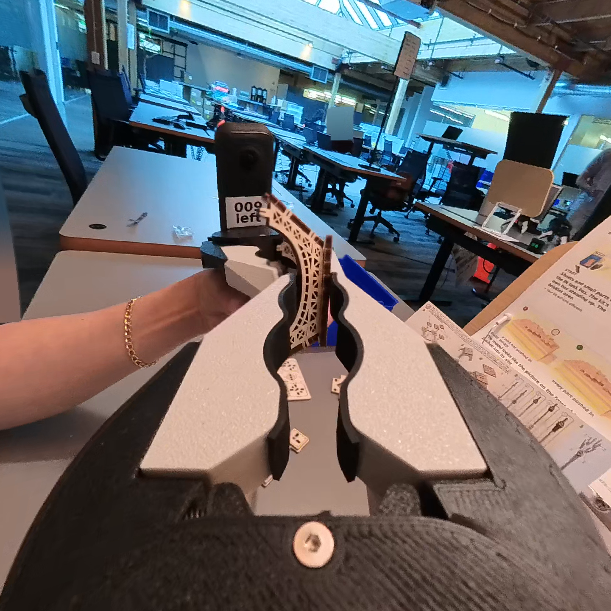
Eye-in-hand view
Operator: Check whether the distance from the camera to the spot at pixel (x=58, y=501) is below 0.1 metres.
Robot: yes
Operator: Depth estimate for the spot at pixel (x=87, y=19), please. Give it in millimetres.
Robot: 3907 millimetres
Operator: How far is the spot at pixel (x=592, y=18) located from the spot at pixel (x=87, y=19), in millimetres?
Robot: 6565 millimetres
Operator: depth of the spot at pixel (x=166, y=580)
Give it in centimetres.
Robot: 4.6 centimetres
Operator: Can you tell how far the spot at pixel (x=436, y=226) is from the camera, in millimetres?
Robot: 2276 millimetres
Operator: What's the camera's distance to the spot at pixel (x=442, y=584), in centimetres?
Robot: 4.5 centimetres
